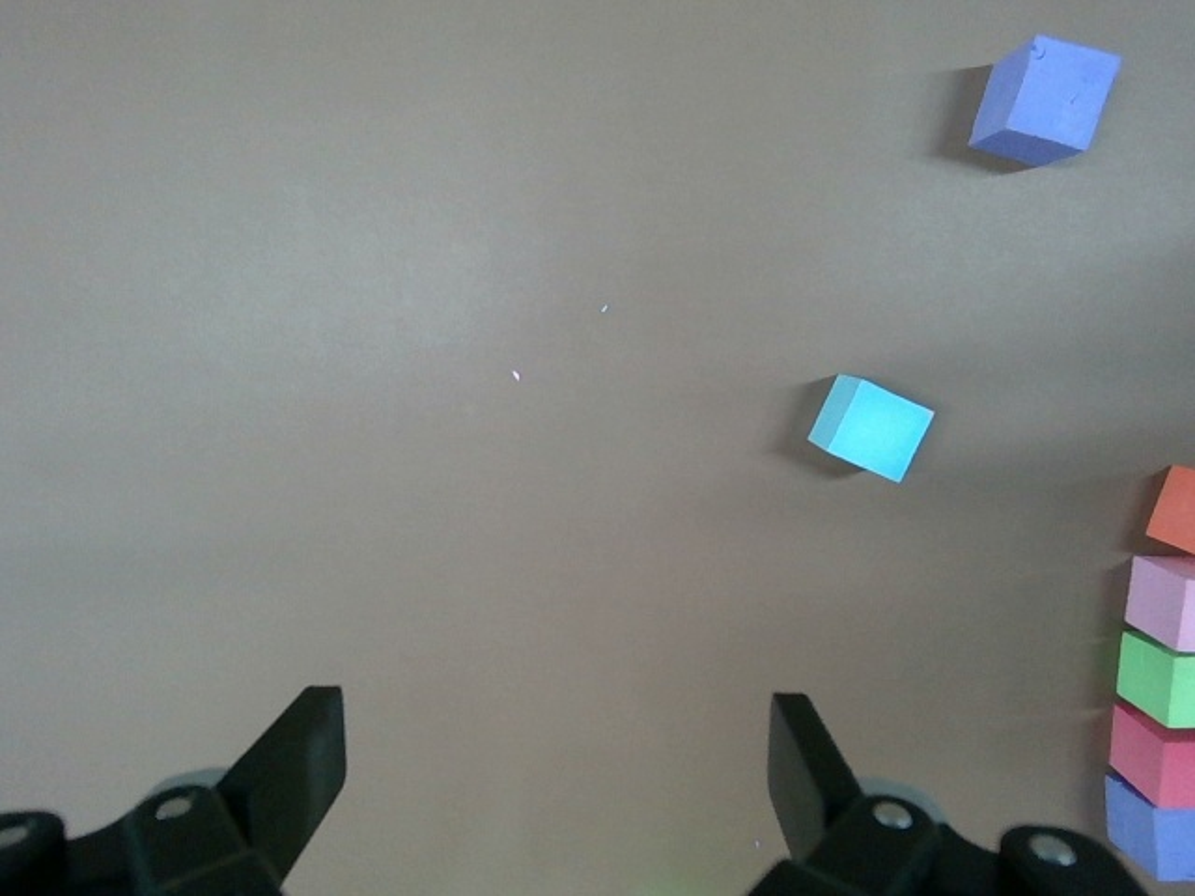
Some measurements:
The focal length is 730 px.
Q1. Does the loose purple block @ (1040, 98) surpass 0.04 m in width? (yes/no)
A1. Yes

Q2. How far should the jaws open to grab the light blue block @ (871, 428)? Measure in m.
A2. 0.08

